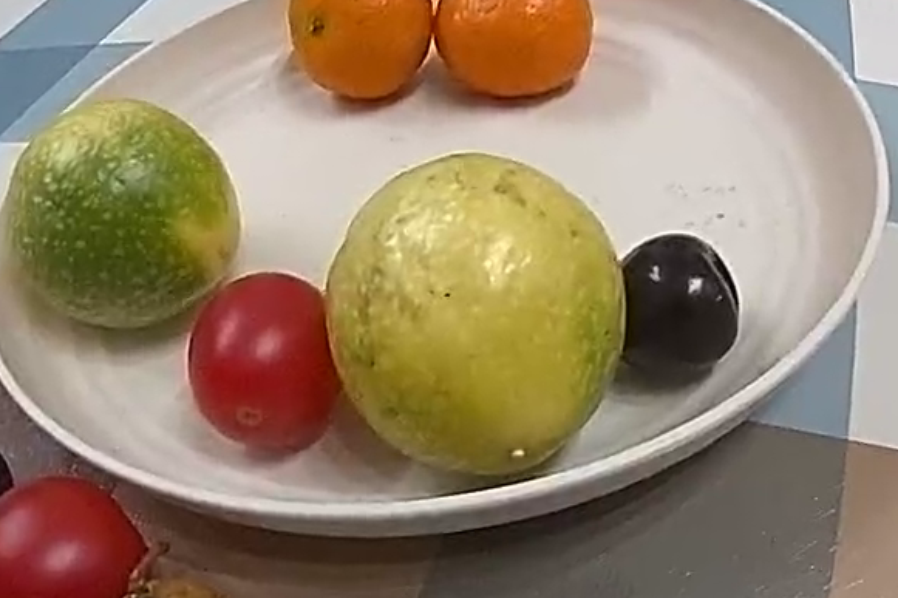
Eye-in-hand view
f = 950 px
Question: To make space for a caption beside the red tomato @ (263, 371), away from the green-mottled fruit @ (478, 308), should the image be padded on the left or right edge?
Options: right | left
Answer: left

Question: Which is horizontally closer to the left edge of the image, the red tomato @ (263, 371) or the green-mottled fruit @ (478, 308)?
Options: the green-mottled fruit | the red tomato
Answer: the red tomato

